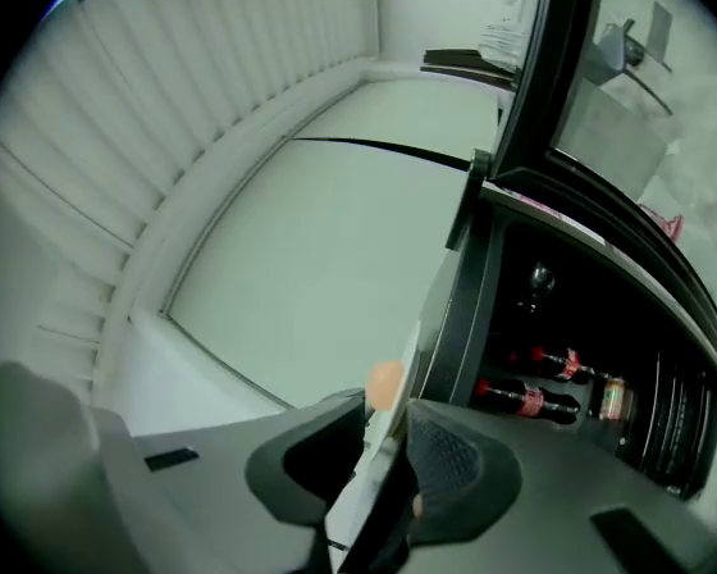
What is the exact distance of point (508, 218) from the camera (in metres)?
0.155

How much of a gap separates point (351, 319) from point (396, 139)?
144.3 cm

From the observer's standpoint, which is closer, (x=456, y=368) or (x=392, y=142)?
(x=456, y=368)

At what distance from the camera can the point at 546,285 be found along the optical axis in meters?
0.155

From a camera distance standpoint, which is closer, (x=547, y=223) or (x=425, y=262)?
(x=547, y=223)

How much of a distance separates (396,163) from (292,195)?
0.749m

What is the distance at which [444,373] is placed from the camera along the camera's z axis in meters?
0.129

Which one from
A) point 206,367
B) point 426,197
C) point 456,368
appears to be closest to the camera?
point 456,368

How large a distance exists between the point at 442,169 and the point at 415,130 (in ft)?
1.726

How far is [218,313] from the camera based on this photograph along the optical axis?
0.975 m

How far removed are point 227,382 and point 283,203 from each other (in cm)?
108.5

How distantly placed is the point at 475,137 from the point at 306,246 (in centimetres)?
163.0

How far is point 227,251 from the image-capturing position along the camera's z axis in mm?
1143

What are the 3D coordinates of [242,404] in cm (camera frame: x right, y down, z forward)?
(-43.8, 41.9, 59.7)

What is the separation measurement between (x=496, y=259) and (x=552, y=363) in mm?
288

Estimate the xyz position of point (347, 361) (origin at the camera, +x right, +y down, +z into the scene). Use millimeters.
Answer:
(-49, 310, 772)

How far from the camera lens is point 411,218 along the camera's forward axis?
103.9cm

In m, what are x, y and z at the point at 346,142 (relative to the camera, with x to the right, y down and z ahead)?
(-0.123, -1.182, 1.419)

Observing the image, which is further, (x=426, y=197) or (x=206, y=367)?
(x=426, y=197)

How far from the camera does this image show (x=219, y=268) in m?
1.101

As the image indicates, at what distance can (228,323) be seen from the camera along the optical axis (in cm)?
93.8

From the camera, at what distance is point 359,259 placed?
3.174ft

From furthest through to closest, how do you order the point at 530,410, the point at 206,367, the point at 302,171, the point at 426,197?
the point at 302,171, the point at 426,197, the point at 206,367, the point at 530,410
